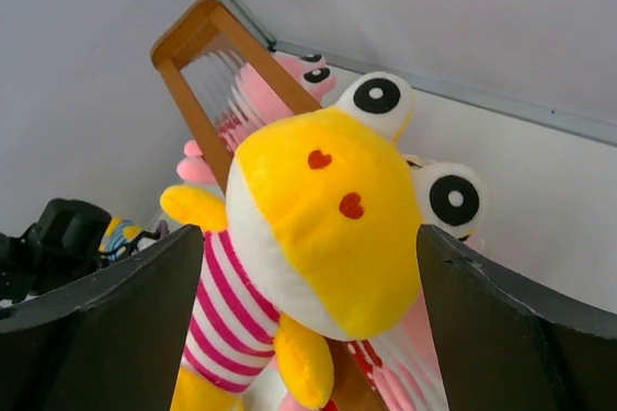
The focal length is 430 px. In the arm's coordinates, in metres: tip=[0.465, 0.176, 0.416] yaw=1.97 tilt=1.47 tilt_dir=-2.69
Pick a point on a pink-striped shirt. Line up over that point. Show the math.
Pink-striped shirt: pixel (233, 327)
Spot straight below the gripper: (360, 272)
Error right in the image ≈ -0.074 m
Error up in the image ≈ -0.011 m
Image right, in the arm's axes = (cos(yaw), sin(yaw)) = (cos(1.97), sin(1.97)) = (-0.389, 0.921)
Image up, in the arm's axes = (-sin(yaw), cos(yaw)) = (-0.921, -0.389)
Move = error right · image right + error up · image up = -0.074 · (-0.389, 0.921) + (-0.011) · (-0.921, -0.389) = (0.039, -0.064) m
New position = tip + move = (0.465, 0.176) + (0.039, -0.064) = (0.504, 0.112) m
Length of the move = √(0.039² + (-0.064)²) = 0.075 m
Lined up already (within 0.02 m)? 0.075 ≥ 0.02, so no
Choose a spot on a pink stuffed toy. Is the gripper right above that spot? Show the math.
Pink stuffed toy: pixel (255, 104)
Spot straight below the gripper: (360, 272)
Error right in the image ≈ -0.158 m
Error up in the image ≈ 0.254 m
Image right, in the arm's axes = (cos(yaw), sin(yaw)) = (cos(1.97), sin(1.97)) = (-0.389, 0.921)
Image up, in the arm's axes = (-sin(yaw), cos(yaw)) = (-0.921, -0.389)
Move = error right · image right + error up · image up = -0.158 · (-0.389, 0.921) + 0.254 · (-0.921, -0.389) = (-0.172, -0.244) m
New position = tip + move = (0.465, 0.176) + (-0.172, -0.244) = (0.293, -0.068) m
Length of the move = √((-0.172)² + (-0.244)²) = 0.299 m
Lined up (within 0.02 m)? 0.299 ≥ 0.02, so no
